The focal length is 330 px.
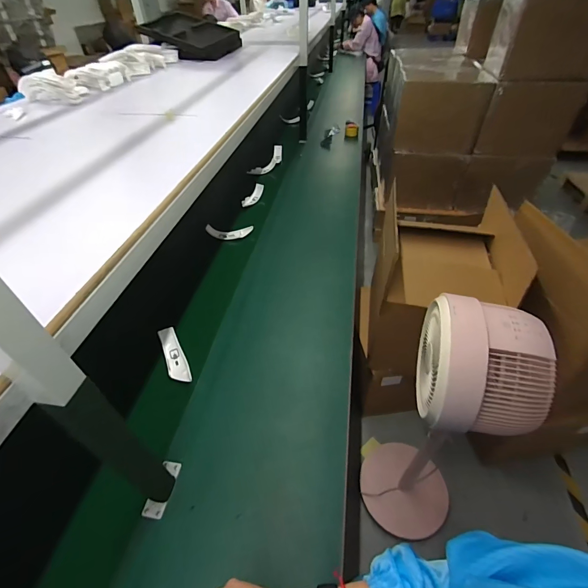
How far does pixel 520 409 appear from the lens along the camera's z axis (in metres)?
0.576

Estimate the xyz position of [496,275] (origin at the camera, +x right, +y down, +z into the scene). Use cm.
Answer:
(65.9, -6.0, 106.2)

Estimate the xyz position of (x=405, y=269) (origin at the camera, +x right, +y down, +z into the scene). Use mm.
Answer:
(444, -97, 1296)

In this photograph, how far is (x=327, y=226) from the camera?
1.429 m

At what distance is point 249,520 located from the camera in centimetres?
64.1

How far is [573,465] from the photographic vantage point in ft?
4.585

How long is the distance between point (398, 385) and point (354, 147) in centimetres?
150.5

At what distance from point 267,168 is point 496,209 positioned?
118.5 cm

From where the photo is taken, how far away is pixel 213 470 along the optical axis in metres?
0.703

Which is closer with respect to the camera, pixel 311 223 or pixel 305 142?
pixel 311 223

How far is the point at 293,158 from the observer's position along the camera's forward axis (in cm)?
200.9

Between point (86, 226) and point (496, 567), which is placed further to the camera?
point (86, 226)

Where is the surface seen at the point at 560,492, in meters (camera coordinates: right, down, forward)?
(1.106, 0.822, 1.353)

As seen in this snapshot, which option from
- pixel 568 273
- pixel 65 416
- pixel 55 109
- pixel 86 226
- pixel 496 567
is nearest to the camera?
pixel 496 567

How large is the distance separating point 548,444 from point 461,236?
3.250 feet

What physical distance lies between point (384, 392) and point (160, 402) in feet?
3.063

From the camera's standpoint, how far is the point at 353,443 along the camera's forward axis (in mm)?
1489

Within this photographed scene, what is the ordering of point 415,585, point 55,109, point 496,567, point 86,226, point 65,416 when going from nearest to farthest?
point 496,567
point 415,585
point 65,416
point 86,226
point 55,109

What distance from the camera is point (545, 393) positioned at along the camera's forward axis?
558 millimetres

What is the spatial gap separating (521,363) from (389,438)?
3.398 feet

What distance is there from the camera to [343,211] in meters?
1.560

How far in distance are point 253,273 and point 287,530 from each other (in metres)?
0.737

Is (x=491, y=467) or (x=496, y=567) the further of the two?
(x=491, y=467)
